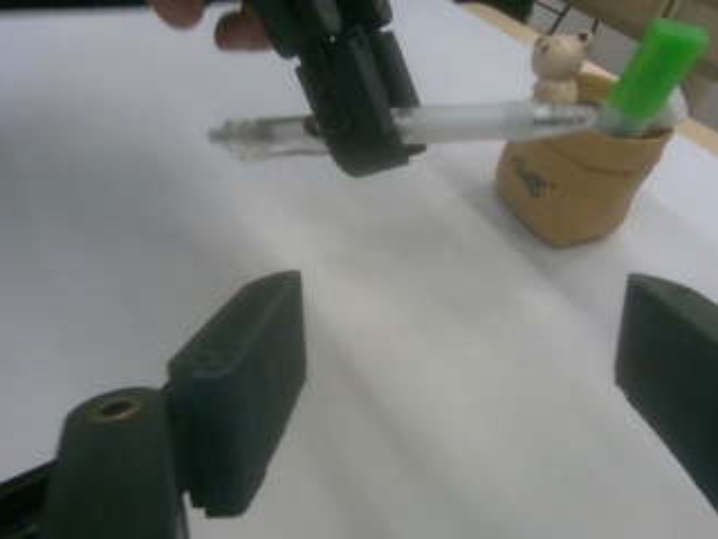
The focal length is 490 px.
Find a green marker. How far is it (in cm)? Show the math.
Pixel: (651, 68)
Edges: (626, 65), (672, 92)
Apparent size = sqrt((672 - 626)^2 + (92 - 65)^2) = 53 px
Actual size ≈ 2.5 cm
Depth = focal length * actual size / apparent size = 490 * 2.5 / 53 = 23.1 cm
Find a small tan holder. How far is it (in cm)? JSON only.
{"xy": [580, 183], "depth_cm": 26.0}
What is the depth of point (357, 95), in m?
0.14
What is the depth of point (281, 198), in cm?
28.4
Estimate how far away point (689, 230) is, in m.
0.33
